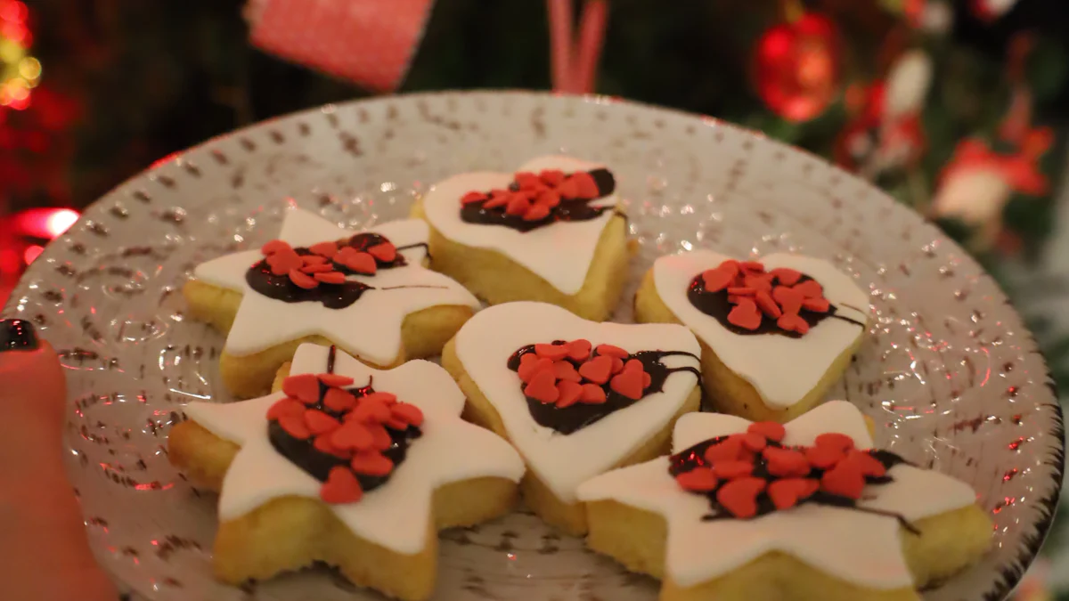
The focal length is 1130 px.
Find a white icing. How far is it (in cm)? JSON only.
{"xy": [784, 530], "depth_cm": 24.1}
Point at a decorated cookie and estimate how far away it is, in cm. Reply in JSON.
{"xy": [326, 298], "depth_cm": 29.5}
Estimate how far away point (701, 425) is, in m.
0.270
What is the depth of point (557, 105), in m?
0.381
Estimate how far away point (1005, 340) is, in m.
0.299
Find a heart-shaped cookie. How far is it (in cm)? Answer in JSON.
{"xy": [567, 404], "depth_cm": 26.7}
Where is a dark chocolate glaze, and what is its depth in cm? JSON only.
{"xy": [762, 473], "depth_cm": 24.9}
